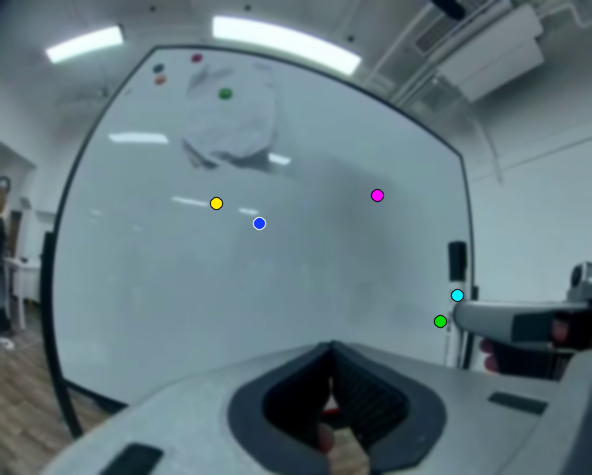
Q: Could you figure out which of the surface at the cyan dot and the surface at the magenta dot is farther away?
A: The surface at the magenta dot
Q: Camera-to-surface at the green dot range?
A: 39.6 centimetres
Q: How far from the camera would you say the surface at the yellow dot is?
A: 32.1 centimetres
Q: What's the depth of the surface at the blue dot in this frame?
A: 33.2 centimetres
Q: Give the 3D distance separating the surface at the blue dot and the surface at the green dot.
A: 56.3 centimetres
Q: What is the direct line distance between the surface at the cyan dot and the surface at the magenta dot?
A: 33.3 centimetres
